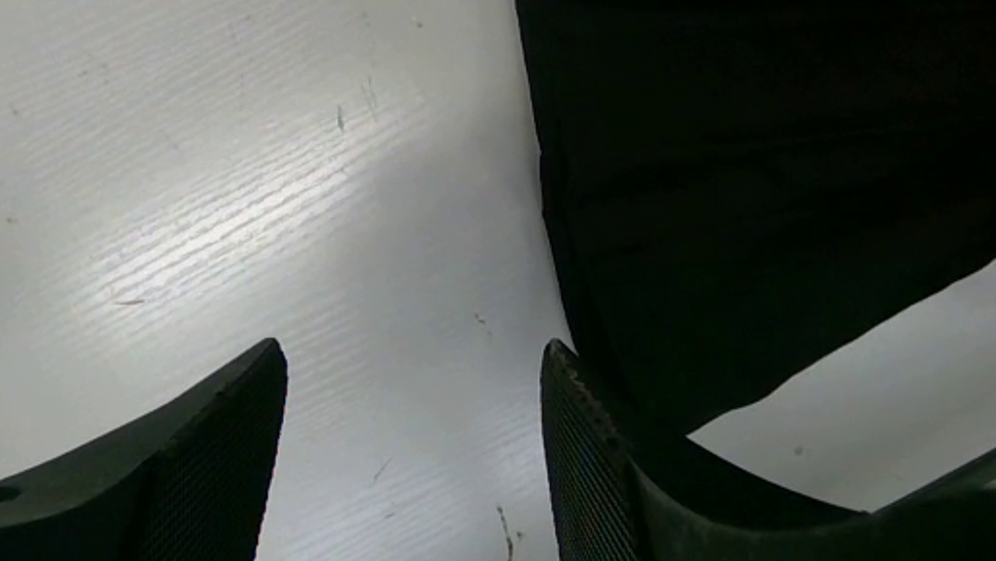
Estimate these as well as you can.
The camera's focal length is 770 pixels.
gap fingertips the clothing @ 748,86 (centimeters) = 22
